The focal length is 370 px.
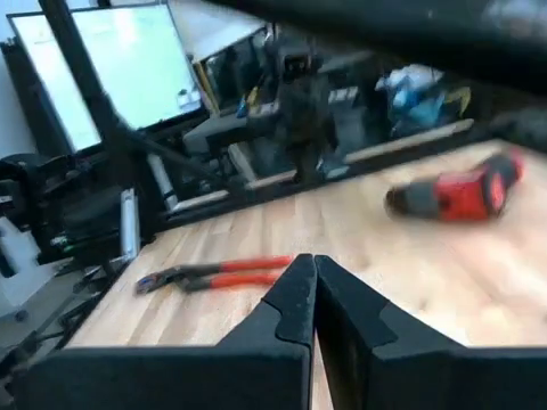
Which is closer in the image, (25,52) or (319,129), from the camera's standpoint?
(319,129)

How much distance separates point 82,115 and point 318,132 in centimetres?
239.1

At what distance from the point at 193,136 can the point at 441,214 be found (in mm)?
778

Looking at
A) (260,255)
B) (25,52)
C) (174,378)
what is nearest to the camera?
(174,378)

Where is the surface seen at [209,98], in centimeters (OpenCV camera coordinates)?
(-57.8, -96.1, 332.8)

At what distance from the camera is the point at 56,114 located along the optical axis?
243.4 centimetres

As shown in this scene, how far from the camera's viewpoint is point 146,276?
2.005ft

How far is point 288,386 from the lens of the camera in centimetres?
3.6

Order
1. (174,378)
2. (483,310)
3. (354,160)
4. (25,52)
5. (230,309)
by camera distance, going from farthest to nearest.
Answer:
(25,52) → (354,160) → (230,309) → (483,310) → (174,378)

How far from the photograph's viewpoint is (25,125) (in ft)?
9.436

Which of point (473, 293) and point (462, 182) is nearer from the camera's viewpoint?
point (473, 293)

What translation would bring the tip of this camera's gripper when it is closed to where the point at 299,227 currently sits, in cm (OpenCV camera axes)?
(3.0, 1.8, 49.9)

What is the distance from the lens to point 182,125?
10.746ft

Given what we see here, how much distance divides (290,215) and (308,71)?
0.251m

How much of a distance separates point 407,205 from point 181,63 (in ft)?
10.231

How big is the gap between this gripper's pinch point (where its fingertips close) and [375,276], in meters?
0.334

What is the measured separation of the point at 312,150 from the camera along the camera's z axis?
0.753 m

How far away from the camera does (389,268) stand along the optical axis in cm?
42.6

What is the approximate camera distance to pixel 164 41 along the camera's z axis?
308.8 centimetres

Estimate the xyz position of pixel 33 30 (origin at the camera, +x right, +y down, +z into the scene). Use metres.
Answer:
(-1.544, -1.127, 2.376)

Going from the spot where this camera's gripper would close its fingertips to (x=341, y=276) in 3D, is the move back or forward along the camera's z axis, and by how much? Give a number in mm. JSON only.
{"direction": "back", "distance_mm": 20}

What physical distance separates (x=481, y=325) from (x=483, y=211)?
173mm

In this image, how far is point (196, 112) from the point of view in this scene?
3.340m

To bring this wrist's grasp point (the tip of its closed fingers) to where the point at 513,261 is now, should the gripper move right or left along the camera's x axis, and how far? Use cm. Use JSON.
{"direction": "right", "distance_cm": 23.6}

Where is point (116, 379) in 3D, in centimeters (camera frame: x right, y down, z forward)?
(-1.5, 1.7, 3.6)

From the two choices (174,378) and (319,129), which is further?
(319,129)

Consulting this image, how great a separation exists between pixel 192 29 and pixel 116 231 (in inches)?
119.58
